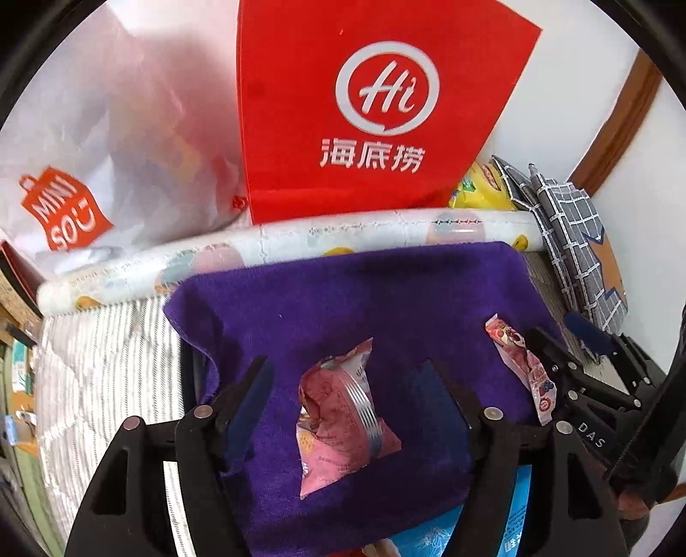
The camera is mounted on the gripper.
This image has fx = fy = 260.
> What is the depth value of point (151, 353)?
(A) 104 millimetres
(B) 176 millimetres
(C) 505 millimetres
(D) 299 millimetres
B
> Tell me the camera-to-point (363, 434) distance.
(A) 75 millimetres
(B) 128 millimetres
B
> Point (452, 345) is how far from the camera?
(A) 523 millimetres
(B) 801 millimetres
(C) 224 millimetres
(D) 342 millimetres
C
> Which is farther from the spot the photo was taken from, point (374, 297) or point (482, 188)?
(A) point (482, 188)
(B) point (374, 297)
A
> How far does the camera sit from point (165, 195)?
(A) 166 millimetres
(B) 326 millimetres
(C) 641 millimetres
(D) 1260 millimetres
A
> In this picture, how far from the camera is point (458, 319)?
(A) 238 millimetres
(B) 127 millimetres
A
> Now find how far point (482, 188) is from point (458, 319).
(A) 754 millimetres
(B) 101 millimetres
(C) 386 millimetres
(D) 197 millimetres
D
